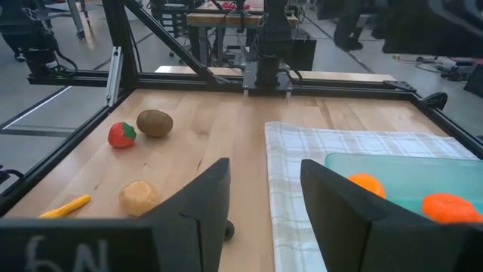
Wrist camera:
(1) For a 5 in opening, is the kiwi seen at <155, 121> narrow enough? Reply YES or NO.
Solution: YES
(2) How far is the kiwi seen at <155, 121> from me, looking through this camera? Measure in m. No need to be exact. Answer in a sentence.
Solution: The kiwi seen at <155, 121> has a depth from the camera of 0.44 m.
